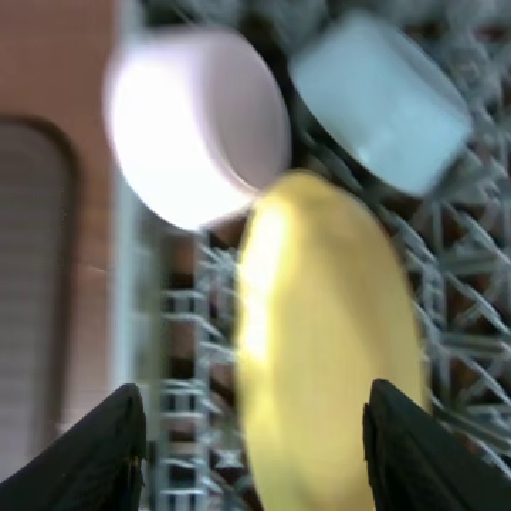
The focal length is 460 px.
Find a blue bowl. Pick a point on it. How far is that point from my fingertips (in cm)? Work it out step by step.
Where the fingertips would meet: pixel (246, 422), depth ~ 9.5 cm
Blue bowl: pixel (379, 98), depth ~ 28.0 cm
Forward = object depth - fingertip depth = 28.0 - 9.5 = 18.5 cm
Right of the fingertips ~ 8.1 cm
Down from the fingertips ~ -12.9 cm
Straight-line distance = sqrt(forward**2 + right**2 + down**2) = sqrt(18.5**2 + 8.1**2 + (-12.9)**2) = 24.0 cm
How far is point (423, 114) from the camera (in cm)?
28.1
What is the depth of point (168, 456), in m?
0.32
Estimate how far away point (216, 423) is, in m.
0.33
